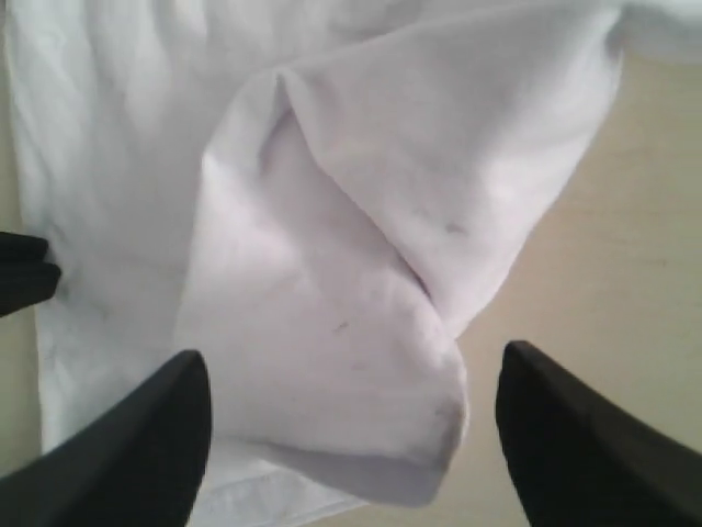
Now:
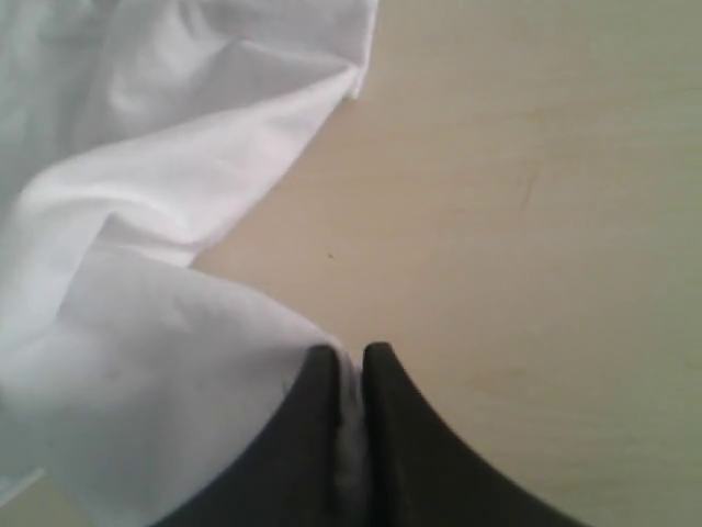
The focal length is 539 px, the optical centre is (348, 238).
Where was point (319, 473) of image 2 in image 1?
on the gripper
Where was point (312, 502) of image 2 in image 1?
on the gripper
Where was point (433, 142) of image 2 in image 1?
out of view
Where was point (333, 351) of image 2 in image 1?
on the gripper
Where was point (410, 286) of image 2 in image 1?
out of view
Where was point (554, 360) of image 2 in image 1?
out of view
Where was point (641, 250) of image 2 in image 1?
out of view
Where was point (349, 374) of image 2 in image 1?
on the gripper
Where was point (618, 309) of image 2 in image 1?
out of view
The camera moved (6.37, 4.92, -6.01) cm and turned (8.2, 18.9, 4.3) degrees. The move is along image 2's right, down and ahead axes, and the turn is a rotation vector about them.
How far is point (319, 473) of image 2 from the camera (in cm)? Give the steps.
Match in image 1: it moves with the camera, so can't triangulate
Estimated depth: about 7.1 cm
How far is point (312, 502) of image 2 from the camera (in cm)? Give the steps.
Match in image 1: it moves with the camera, so can't triangulate
Estimated depth: about 6.4 cm
